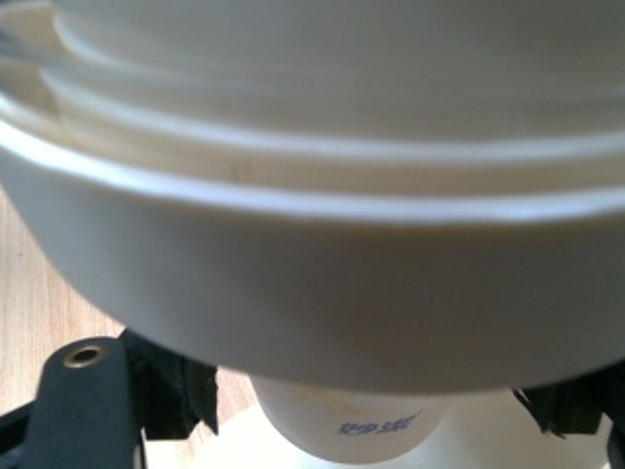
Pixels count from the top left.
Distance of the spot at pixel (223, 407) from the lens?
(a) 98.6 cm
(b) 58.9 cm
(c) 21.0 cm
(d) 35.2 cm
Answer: c
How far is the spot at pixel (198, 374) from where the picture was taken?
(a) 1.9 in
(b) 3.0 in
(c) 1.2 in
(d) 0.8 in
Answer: b
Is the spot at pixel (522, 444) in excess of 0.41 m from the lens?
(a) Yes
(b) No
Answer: b
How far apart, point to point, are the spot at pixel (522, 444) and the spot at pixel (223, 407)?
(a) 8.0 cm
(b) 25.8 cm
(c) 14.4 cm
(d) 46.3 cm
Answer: c
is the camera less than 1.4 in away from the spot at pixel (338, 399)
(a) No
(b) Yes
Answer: a
